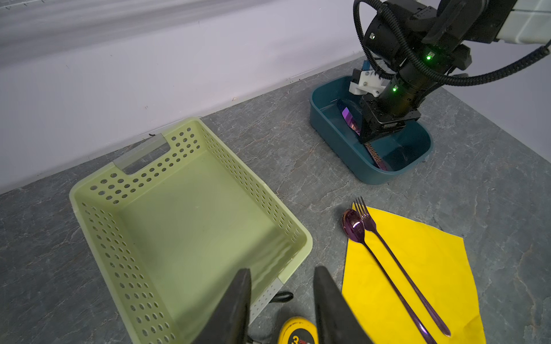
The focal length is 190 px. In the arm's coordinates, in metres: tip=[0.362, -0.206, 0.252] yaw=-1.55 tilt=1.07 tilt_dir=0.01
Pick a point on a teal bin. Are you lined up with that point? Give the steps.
Teal bin: pixel (352, 158)
Where the gripper would land if lowered straight down: (273, 298)
Gap right in the picture ≈ 0.149 m
Gap up in the picture ≈ 0.214 m
Picture right, in the arm's axes = (cos(yaw), sin(yaw)) = (cos(-1.55), sin(-1.55)) = (0.021, -1.000)
Picture up, in the arm's axes = (-sin(yaw), cos(yaw)) = (1.000, 0.021)
Move = gap right × picture right + gap up × picture up = 0.149 × (0.021, -1.000) + 0.214 × (1.000, 0.021) = (0.217, -0.145) m
Goal = tip + move = (0.362, -0.206) + (0.217, -0.145) = (0.579, -0.351) m
Distance to move = √(0.217² + (-0.145)²) = 0.261 m
Lined up (within 0.02 m)? 0.261 ≥ 0.02, so no
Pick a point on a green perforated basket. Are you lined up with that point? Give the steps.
Green perforated basket: pixel (89, 190)
Where the gripper would land if lowered straight down: (273, 298)
Gap right in the picture ≈ -0.278 m
Gap up in the picture ≈ 0.131 m
Picture right, in the arm's axes = (cos(yaw), sin(yaw)) = (cos(-1.55), sin(-1.55)) = (0.021, -1.000)
Picture up, in the arm's axes = (-sin(yaw), cos(yaw)) = (1.000, 0.021)
Move = gap right × picture right + gap up × picture up = -0.278 × (0.021, -1.000) + 0.131 × (1.000, 0.021) = (0.125, 0.281) m
Goal = tip + move = (0.362, -0.206) + (0.125, 0.281) = (0.487, 0.075) m
Distance to move = √(0.125² + 0.281²) = 0.308 m
Lined up (within 0.02 m)? 0.308 ≥ 0.02, so no
